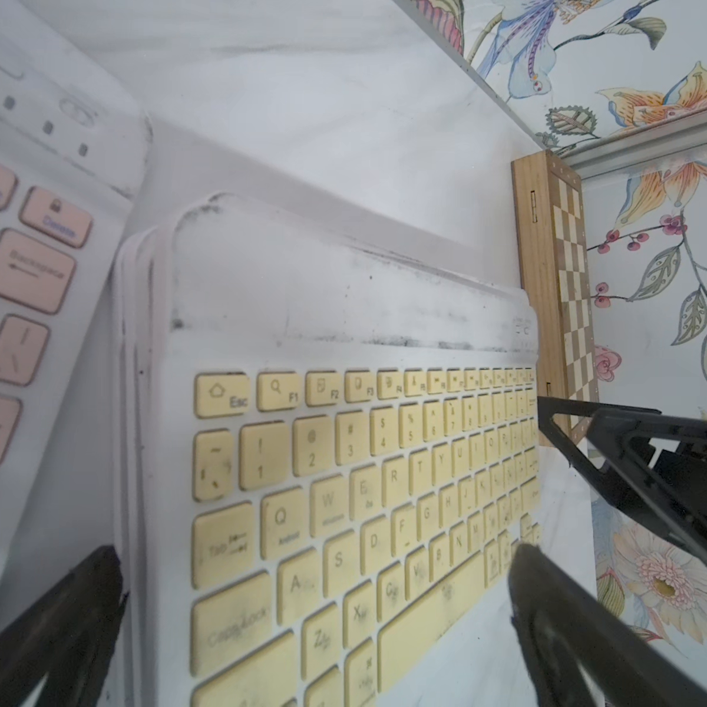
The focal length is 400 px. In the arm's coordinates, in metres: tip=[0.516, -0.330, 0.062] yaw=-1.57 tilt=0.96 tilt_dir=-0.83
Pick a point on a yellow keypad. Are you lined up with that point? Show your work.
Yellow keypad: at (313, 430)
Going straight down, the gripper lands at: (295, 559)
Error right in the picture ~ 0.005 m
Error up in the picture ~ 0.030 m
Picture right, in the arm's axes = (cos(yaw), sin(yaw)) = (cos(-1.57), sin(-1.57)) = (0.001, -1.000)
Picture up, in the arm's axes = (-sin(yaw), cos(yaw)) = (1.000, 0.001)
Move = error right * picture right + error up * picture up = 0.005 * (0.001, -1.000) + 0.030 * (1.000, 0.001) = (0.030, -0.005) m
Goal = tip + move = (0.516, -0.330) + (0.030, -0.005) = (0.546, -0.335) m
Length of the move = sqrt(0.030**2 + (-0.005)**2) = 0.030 m
Lined up (within 0.02 m)? 0.030 >= 0.02, so no
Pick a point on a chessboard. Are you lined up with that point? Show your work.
Chessboard: at (548, 185)
Going straight down, the gripper lands at: (295, 559)
Error right in the picture ~ 0.293 m
Error up in the picture ~ 0.204 m
Picture right, in the arm's axes = (cos(yaw), sin(yaw)) = (cos(-1.57), sin(-1.57)) = (0.001, -1.000)
Picture up, in the arm's axes = (-sin(yaw), cos(yaw)) = (1.000, 0.001)
Move = error right * picture right + error up * picture up = 0.293 * (0.001, -1.000) + 0.204 * (1.000, 0.001) = (0.204, -0.293) m
Goal = tip + move = (0.516, -0.330) + (0.204, -0.293) = (0.720, -0.623) m
Length of the move = sqrt(0.204**2 + (-0.293)**2) = 0.357 m
Lined up (within 0.02 m)? 0.357 >= 0.02, so no
